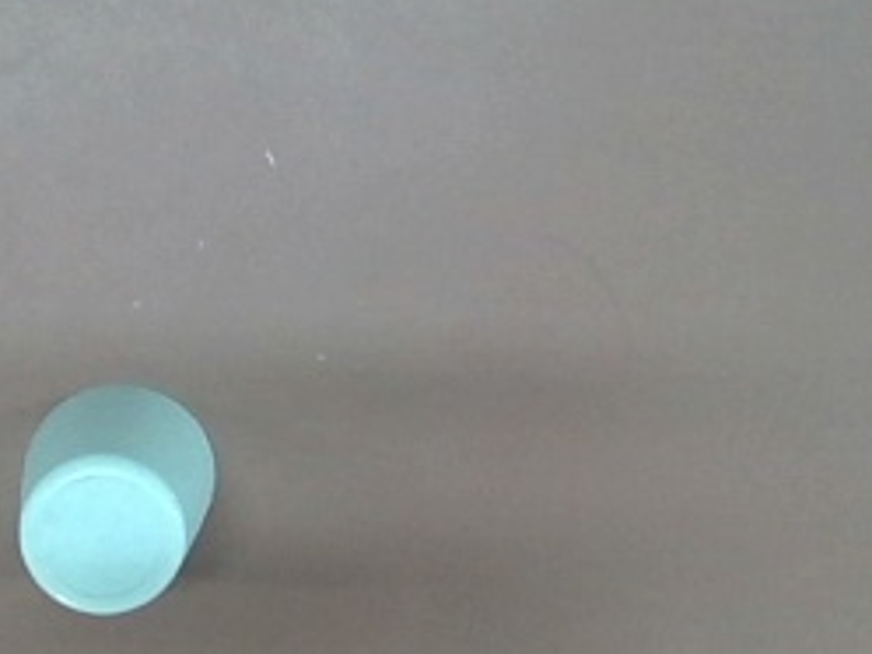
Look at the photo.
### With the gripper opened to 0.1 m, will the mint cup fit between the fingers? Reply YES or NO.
YES

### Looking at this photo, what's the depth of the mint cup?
Maybe 0.450 m.

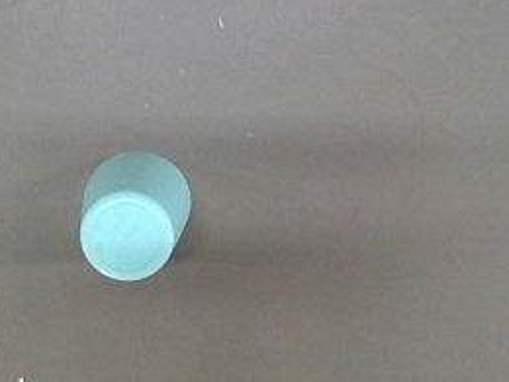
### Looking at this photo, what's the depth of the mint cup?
Maybe 0.446 m.

